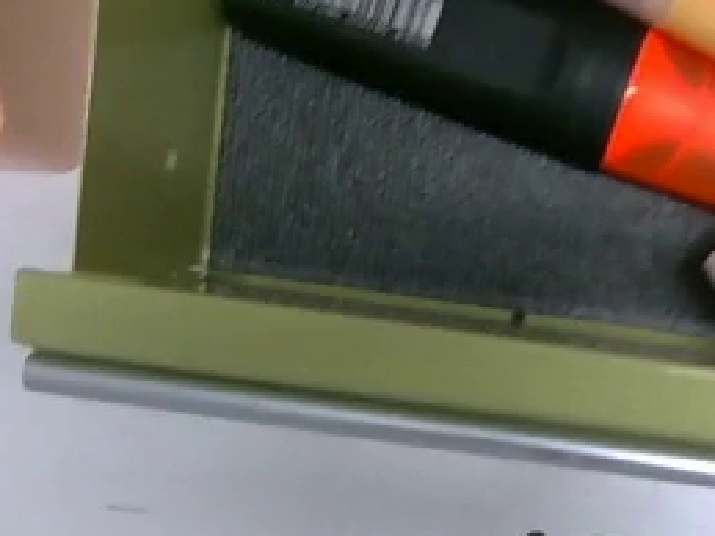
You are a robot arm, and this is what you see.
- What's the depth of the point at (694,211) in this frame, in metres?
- The point at (694,211) sits about 0.199 metres away.
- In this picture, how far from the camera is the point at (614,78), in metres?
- It's 0.189 metres away.
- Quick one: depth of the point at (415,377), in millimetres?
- Looks like 154 millimetres.
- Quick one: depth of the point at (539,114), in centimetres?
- It's about 19.5 centimetres away.
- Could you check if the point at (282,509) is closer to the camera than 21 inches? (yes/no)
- Yes.
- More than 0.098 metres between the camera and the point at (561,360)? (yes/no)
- Yes.
